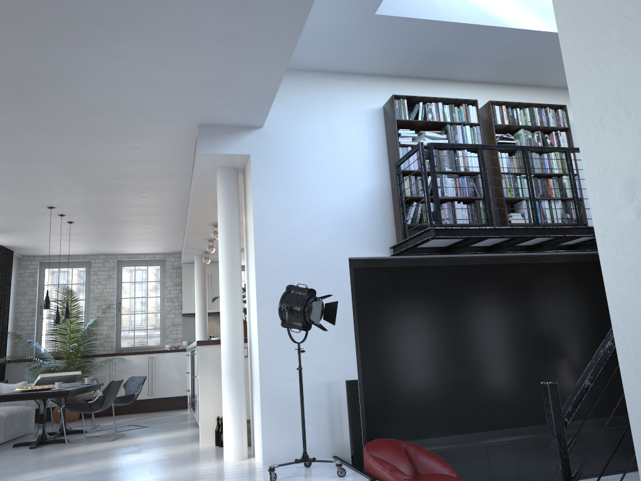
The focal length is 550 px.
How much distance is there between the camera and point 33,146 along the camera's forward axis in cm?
592

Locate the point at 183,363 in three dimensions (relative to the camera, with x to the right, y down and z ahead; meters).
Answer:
(-2.81, 2.99, 11.40)

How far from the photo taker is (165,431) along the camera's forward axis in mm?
7944

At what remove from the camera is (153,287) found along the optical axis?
1227 centimetres

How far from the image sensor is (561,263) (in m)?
6.53

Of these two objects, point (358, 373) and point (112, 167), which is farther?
point (112, 167)

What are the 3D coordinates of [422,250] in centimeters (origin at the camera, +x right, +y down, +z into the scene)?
(109, 35, 592)

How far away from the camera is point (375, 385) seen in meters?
5.61

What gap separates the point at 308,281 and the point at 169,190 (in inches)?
125

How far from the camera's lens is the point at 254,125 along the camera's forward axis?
578 cm

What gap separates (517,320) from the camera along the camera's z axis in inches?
244

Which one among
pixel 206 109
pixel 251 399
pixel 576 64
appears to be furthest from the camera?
pixel 251 399

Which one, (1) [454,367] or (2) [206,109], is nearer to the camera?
(2) [206,109]

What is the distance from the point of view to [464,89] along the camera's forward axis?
21.8 feet

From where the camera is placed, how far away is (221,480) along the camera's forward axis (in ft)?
15.1

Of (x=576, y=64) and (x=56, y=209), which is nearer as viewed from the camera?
(x=576, y=64)

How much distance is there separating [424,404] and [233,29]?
4.06m

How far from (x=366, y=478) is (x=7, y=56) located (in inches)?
167

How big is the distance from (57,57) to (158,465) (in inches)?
152

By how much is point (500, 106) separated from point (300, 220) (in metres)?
2.72

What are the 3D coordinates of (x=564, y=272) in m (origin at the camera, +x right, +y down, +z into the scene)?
(2.86, 0.63, 6.52)

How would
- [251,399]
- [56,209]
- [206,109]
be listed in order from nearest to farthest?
[206,109] < [251,399] < [56,209]

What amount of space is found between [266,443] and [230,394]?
2.18 ft
